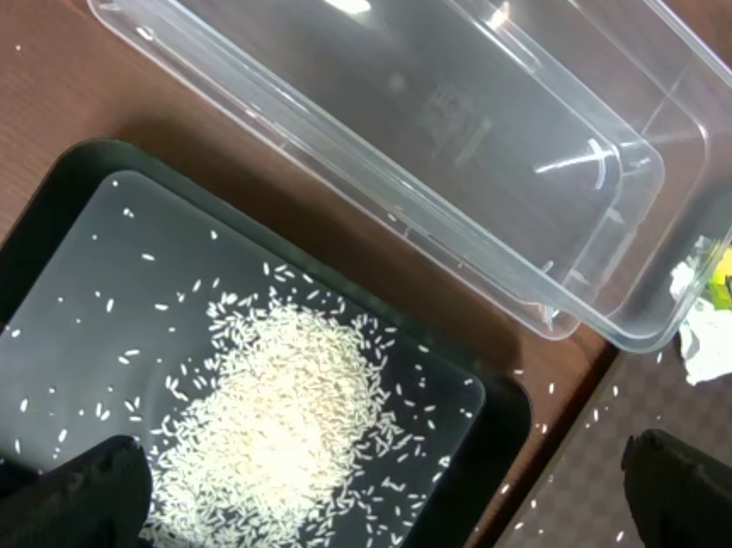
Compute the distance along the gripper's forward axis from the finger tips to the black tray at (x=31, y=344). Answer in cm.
15.6 centimeters
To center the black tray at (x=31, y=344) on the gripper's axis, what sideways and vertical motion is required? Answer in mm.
173 millimeters to the left, 82 millimeters down
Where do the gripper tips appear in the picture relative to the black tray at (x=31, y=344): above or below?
below
